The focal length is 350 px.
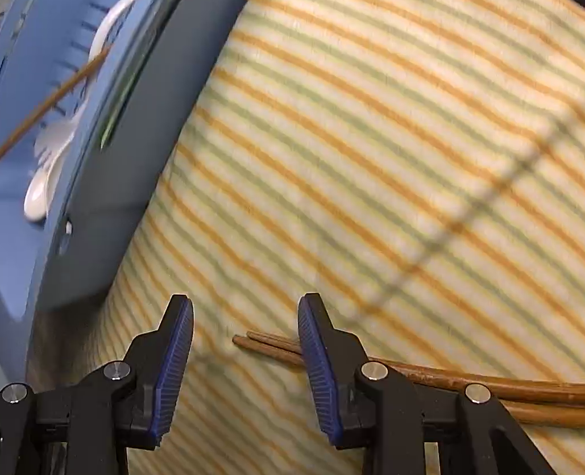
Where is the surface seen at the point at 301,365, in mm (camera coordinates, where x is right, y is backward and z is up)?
(4, -126, -48)

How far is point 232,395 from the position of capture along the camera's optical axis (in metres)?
0.138

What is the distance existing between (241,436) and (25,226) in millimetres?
194

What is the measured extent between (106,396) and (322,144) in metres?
0.100

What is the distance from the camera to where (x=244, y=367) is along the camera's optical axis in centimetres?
13.5

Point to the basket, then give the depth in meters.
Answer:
[170,135], 0.144 meters

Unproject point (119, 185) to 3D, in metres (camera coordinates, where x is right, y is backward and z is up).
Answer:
(-0.073, -0.136, 0.022)

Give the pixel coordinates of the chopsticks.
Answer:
(527, 390)

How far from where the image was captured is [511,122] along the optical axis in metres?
0.092

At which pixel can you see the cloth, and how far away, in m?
(413, 102), 0.104 m

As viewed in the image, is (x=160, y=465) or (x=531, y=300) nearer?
(x=531, y=300)

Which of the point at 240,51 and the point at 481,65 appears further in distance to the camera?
the point at 240,51

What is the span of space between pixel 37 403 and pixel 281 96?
0.410 feet

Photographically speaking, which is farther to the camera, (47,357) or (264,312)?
(47,357)

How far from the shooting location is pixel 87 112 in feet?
0.322

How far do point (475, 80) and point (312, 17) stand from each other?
0.064m

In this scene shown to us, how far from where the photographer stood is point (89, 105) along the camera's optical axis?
98mm

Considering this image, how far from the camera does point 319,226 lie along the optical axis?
120 mm

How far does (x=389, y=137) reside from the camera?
10.9 cm

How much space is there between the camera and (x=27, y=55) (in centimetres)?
17.4
